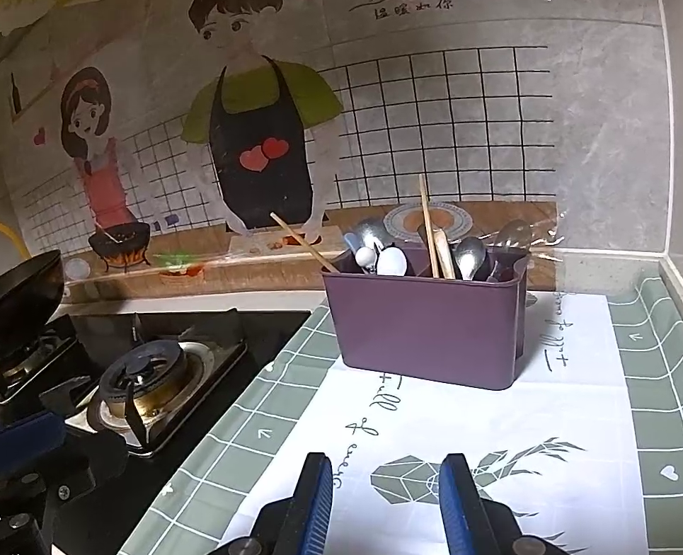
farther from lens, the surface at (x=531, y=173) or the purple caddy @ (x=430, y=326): surface at (x=531, y=173)
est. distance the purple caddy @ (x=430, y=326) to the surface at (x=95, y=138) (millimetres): 739
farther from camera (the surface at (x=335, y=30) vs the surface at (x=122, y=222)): surface at (x=122, y=222)
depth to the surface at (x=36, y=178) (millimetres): 859
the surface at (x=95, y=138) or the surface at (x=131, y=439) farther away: surface at (x=95, y=138)
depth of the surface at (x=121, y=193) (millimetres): 759
